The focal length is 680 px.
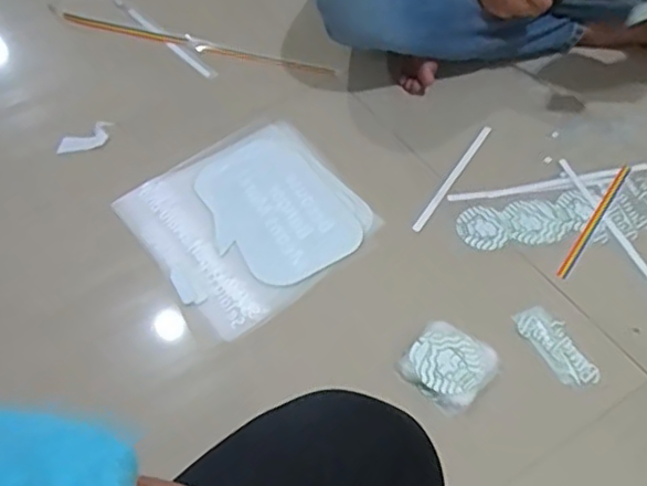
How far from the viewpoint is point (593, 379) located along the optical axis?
725 millimetres

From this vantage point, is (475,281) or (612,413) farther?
(475,281)

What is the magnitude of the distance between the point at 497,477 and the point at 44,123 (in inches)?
28.95

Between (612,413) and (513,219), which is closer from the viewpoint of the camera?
(612,413)

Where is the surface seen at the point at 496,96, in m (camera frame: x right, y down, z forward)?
(0.250, -0.212, 0.992)

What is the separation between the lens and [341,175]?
0.926 meters

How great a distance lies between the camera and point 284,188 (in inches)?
35.39

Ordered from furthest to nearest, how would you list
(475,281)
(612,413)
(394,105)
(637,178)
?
(394,105) → (637,178) → (475,281) → (612,413)

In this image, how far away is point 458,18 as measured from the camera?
0.916 m

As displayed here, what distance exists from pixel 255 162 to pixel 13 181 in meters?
0.331

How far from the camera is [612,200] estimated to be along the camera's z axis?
87.0 cm

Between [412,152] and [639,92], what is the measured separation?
0.357 metres

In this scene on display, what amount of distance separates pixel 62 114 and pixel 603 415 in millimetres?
781

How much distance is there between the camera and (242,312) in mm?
784

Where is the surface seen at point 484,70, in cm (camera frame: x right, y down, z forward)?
(24.0, -25.8, 102.1)

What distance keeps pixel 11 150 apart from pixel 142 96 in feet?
0.639

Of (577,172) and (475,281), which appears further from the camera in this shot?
(577,172)

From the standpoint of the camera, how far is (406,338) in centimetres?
74.9

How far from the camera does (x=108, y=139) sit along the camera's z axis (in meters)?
0.964

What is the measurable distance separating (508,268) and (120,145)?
21.69 inches

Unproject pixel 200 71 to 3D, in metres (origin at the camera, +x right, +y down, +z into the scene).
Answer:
(-0.186, -0.259, 1.032)

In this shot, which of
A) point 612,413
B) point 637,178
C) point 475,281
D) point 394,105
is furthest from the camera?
point 394,105

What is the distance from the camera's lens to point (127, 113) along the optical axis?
98.3 centimetres
